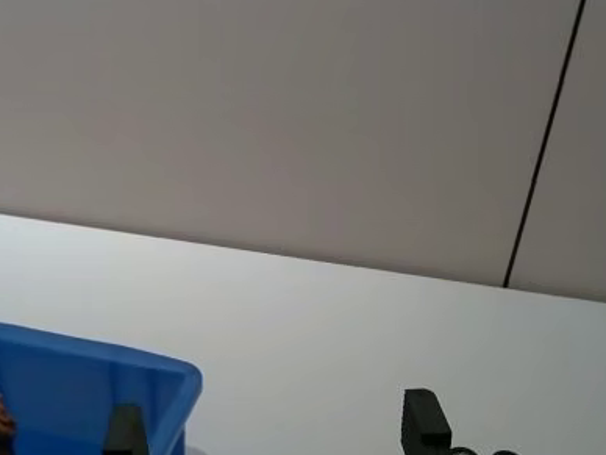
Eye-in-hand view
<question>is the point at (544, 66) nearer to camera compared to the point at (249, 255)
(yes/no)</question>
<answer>Yes.</answer>
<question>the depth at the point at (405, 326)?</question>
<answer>Roughly 49.9 cm.</answer>
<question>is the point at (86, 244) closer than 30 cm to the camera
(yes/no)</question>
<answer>No.</answer>
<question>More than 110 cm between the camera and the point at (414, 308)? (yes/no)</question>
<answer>No.</answer>
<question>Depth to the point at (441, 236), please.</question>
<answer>Roughly 55.8 cm.</answer>
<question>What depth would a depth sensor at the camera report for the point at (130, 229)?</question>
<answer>Roughly 60.3 cm.</answer>
